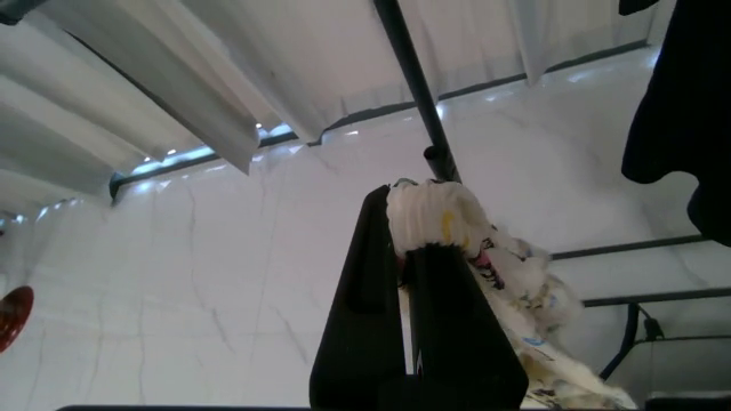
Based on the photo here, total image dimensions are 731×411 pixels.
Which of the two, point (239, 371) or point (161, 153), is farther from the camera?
point (161, 153)

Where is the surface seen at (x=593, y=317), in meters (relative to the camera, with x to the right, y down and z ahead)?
(0.621, 0.297, 0.990)

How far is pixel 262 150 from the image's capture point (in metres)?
1.811

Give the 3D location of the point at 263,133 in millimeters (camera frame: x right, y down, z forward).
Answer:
(-476, -357, 1754)

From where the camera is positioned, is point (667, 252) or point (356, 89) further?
point (356, 89)

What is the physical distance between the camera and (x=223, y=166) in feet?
6.185

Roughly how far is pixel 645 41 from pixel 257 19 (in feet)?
4.226

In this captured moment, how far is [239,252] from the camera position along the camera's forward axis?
1598 mm

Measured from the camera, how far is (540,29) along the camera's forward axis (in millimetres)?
1208

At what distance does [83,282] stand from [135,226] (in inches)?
15.70

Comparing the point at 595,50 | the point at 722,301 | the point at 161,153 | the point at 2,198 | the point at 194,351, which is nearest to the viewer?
the point at 722,301

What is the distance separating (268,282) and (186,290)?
44.0cm

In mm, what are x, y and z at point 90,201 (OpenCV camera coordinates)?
(-1672, -40, 2235)

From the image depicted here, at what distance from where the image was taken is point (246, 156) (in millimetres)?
1725

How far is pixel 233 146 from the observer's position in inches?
65.57

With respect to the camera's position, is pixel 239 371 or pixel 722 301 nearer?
pixel 722 301

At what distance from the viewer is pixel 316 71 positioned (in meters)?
1.438

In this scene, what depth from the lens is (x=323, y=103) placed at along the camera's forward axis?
1581 mm

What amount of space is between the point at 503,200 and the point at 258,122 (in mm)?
1126

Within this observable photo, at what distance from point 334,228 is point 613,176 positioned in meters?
0.961

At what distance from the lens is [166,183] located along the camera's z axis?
2.010 m

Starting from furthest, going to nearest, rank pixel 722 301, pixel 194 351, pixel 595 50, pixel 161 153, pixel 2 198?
pixel 2 198
pixel 161 153
pixel 194 351
pixel 595 50
pixel 722 301

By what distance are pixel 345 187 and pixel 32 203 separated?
225.6 centimetres
